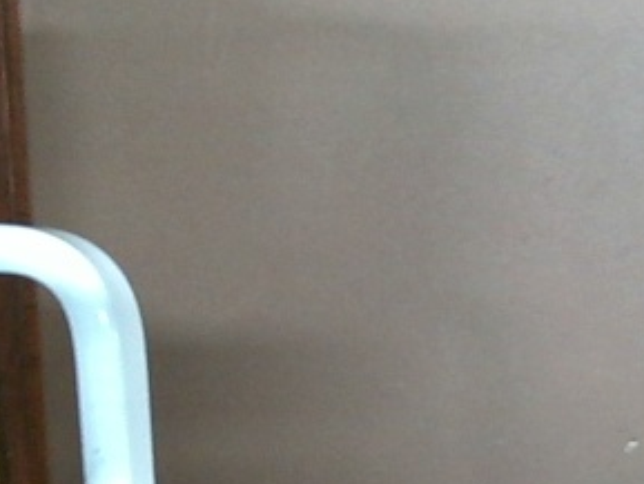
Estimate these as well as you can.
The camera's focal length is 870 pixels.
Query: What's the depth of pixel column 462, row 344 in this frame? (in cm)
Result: Roughly 28.2 cm.
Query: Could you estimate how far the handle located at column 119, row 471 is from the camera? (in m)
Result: Roughly 0.135 m.
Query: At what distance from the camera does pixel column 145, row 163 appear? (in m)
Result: Roughly 0.299 m.
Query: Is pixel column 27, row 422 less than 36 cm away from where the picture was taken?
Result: Yes.
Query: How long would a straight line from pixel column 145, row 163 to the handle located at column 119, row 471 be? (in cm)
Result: Roughly 17.7 cm.
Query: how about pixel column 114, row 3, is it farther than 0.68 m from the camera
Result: No.
